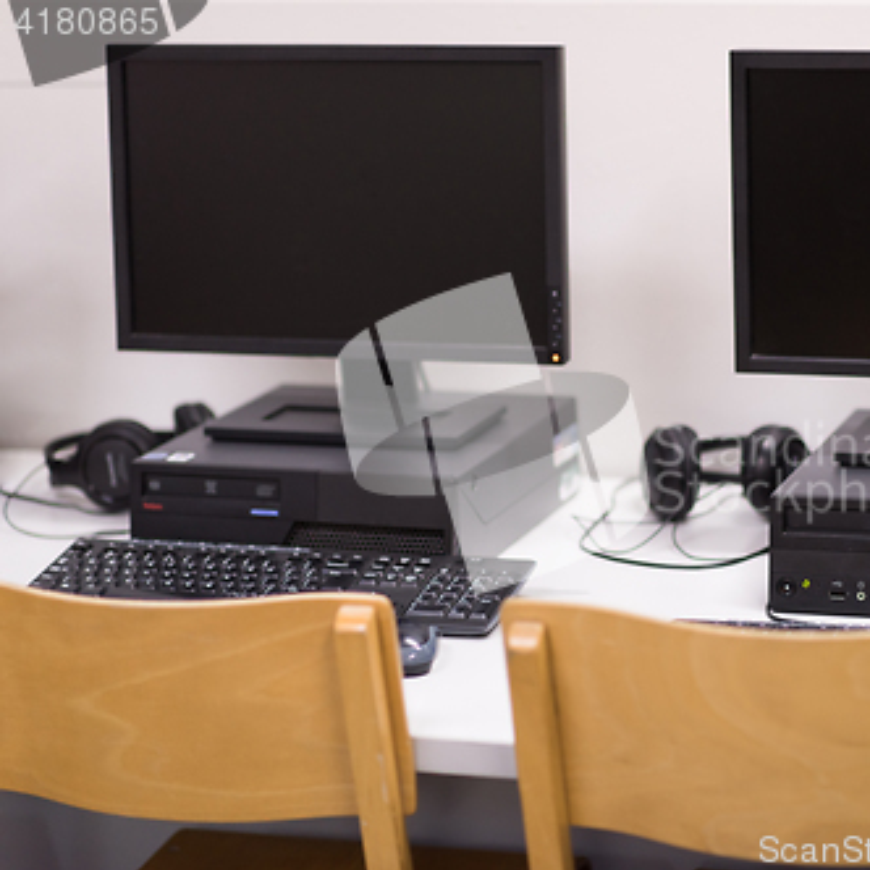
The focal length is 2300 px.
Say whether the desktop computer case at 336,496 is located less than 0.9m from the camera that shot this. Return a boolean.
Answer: False
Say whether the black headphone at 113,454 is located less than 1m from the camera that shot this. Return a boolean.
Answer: False
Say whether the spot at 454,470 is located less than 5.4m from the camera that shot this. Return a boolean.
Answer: True
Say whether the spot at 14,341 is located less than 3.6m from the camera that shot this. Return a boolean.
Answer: True
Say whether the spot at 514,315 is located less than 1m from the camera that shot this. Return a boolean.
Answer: False
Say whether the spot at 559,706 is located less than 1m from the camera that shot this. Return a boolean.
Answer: False
